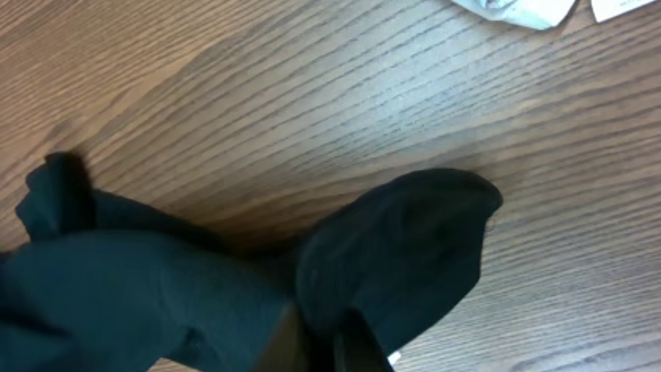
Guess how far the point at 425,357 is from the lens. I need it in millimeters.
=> 376mm.
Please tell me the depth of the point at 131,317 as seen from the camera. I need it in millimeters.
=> 414mm.
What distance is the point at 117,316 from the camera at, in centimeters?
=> 41.9cm.
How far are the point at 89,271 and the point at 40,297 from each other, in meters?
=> 0.070m.
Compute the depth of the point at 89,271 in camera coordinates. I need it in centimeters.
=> 41.8cm.
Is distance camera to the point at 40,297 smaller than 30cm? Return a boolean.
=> False
